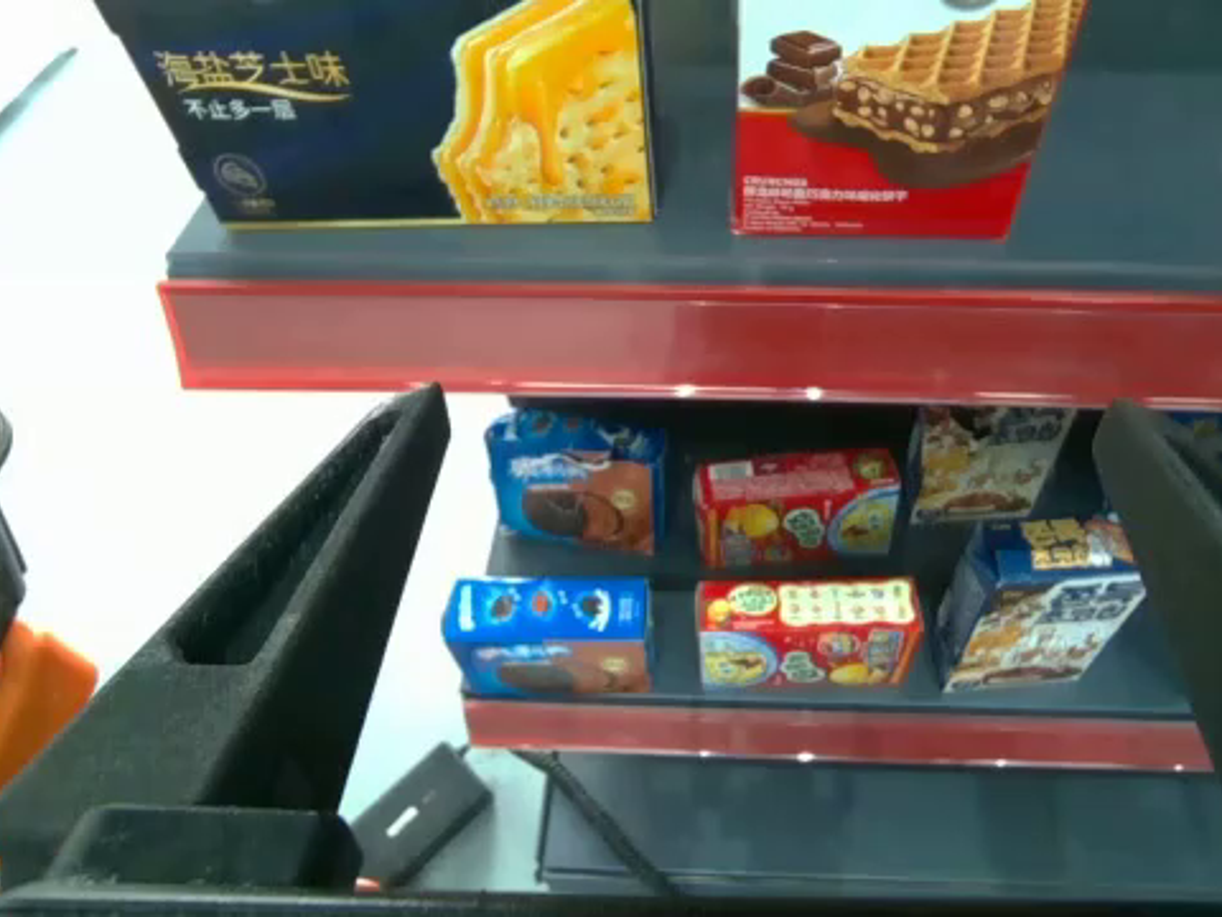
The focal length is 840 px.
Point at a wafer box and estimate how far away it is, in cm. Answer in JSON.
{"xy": [899, 90], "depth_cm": 24.5}
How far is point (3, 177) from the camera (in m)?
1.783
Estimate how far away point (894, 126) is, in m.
0.255
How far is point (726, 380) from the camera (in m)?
0.295
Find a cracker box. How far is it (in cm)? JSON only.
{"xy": [826, 632], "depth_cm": 56.0}
